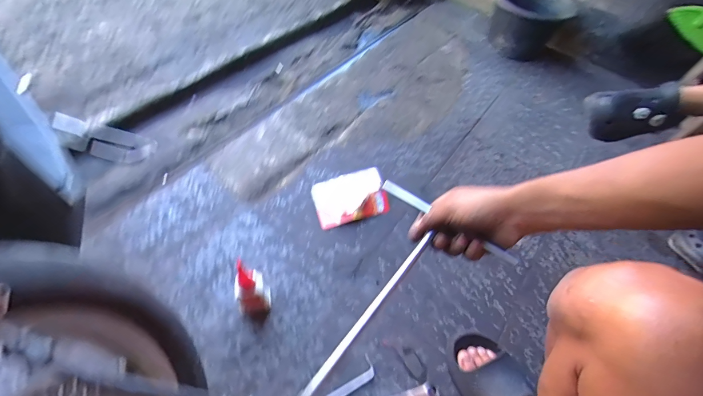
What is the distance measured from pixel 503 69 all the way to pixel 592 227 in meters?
1.00

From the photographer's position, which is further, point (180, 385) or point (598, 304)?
point (180, 385)

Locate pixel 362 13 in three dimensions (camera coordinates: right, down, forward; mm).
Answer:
(48, -834, 1456)

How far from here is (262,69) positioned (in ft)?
3.68

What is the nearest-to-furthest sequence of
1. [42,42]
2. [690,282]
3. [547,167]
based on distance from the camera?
[690,282], [547,167], [42,42]

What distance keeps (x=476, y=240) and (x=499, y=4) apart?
1096 mm

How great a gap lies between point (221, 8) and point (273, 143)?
80.2 cm

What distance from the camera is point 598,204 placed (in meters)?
0.33

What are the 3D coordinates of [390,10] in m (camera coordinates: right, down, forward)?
(0.172, -0.836, 1.434)

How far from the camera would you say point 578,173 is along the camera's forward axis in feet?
1.14

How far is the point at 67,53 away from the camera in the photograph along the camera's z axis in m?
1.05

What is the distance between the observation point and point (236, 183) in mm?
788

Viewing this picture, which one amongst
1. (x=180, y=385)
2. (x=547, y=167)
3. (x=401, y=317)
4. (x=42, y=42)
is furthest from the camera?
(x=42, y=42)

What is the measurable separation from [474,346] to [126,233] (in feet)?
2.43

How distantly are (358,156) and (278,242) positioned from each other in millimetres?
341

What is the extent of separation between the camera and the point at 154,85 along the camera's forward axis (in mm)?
988

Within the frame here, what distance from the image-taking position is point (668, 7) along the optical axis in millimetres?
1069

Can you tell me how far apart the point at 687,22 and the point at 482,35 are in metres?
0.64

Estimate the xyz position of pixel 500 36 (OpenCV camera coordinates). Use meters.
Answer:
(0.565, -0.613, 1.222)

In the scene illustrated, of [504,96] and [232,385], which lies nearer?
[232,385]

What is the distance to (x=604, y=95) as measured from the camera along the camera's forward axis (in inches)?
27.28

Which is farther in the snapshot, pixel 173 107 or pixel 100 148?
pixel 173 107

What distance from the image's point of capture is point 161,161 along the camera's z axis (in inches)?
33.43
